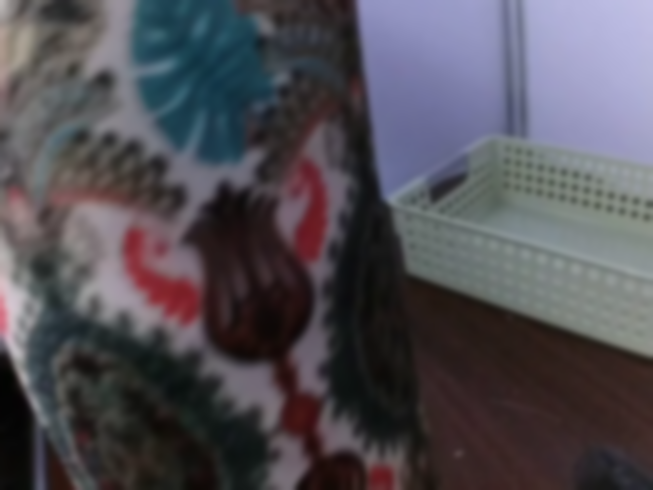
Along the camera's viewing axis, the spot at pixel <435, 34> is 0.675 m out.
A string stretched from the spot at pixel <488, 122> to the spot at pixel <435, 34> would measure 0.180 m.
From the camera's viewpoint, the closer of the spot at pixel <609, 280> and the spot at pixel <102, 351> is the spot at pixel <102, 351>.
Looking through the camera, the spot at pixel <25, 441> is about 0.380 m away.
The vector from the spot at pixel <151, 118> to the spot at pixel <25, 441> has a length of 0.454 m.
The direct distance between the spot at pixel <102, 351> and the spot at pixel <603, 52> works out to 0.709 m.
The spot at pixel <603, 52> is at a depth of 0.584 m.
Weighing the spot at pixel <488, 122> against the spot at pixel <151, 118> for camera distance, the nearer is the spot at pixel <151, 118>.
